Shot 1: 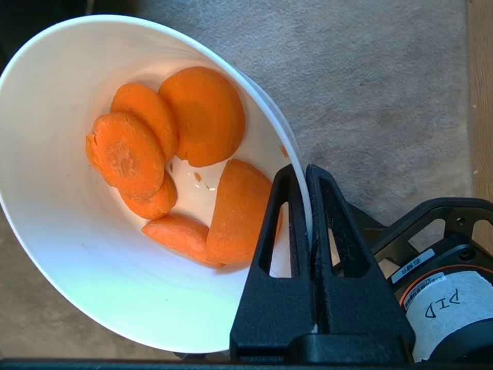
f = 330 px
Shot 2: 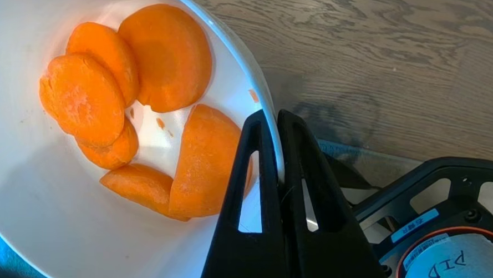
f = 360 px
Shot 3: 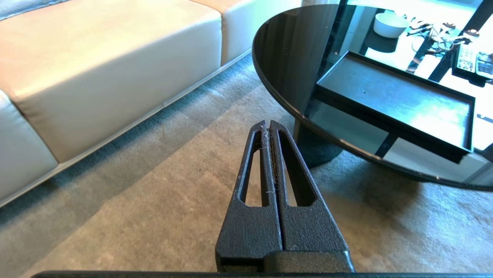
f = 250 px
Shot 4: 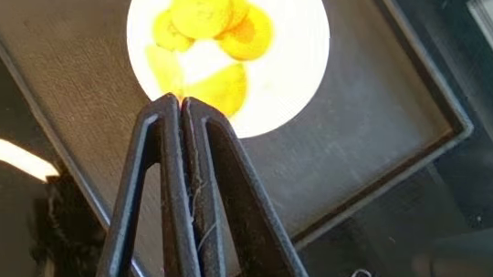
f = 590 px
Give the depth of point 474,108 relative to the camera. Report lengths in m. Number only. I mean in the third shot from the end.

0.756

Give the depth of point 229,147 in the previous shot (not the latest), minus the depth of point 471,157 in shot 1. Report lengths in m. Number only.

0.373

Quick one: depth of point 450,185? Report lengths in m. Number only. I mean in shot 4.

0.442

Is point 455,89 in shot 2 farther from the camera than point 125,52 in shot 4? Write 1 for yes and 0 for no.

1

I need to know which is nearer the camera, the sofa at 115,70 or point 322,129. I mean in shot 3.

point 322,129

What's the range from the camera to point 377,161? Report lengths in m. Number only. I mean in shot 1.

0.762

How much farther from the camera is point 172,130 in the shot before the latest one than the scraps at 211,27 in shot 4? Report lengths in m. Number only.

0.768

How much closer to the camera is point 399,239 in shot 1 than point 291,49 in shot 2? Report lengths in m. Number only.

0.466

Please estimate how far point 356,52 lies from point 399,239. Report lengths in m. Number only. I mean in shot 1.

0.523

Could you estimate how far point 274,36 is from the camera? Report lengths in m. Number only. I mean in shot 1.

0.686

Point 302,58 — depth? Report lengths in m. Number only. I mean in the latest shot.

0.377

